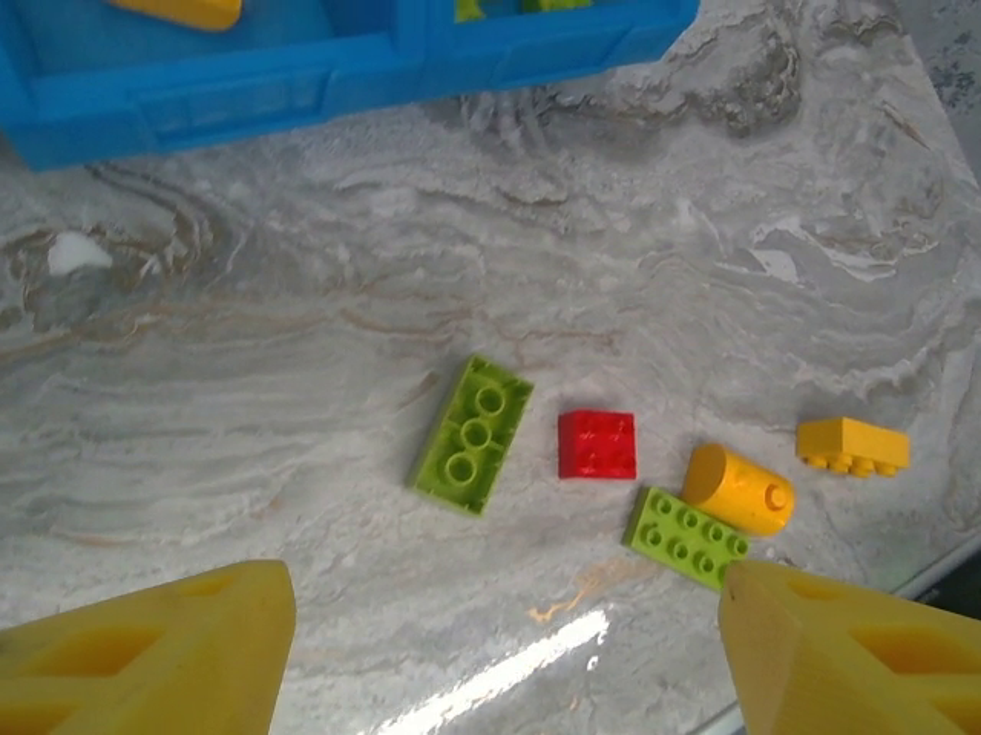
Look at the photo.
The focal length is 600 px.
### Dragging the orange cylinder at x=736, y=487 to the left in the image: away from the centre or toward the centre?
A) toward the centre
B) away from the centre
A) toward the centre

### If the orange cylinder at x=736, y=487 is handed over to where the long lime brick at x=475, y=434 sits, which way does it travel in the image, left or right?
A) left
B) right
A) left

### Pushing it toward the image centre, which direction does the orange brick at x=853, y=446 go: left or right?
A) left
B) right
A) left

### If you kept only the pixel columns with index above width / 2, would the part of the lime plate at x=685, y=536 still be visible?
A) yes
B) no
A) yes

